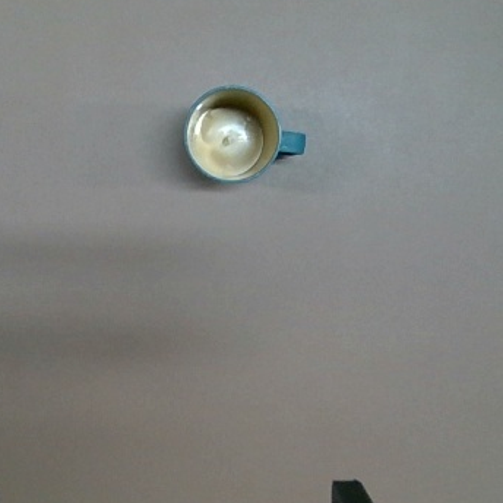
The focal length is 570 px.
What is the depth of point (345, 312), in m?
0.605
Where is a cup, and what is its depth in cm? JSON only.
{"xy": [236, 139], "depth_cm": 56.5}
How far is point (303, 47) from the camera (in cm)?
55.2
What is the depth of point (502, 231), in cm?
58.6
